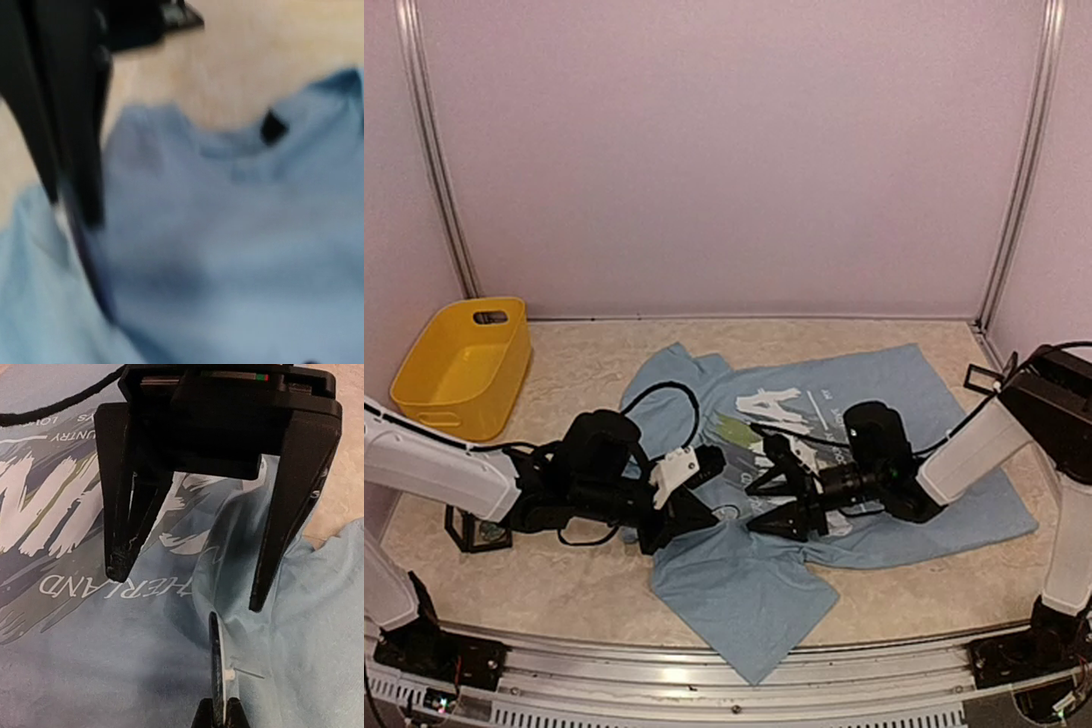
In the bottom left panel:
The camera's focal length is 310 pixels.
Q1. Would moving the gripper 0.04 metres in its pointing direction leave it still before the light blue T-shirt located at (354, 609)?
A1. yep

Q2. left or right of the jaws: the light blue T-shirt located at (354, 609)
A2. right

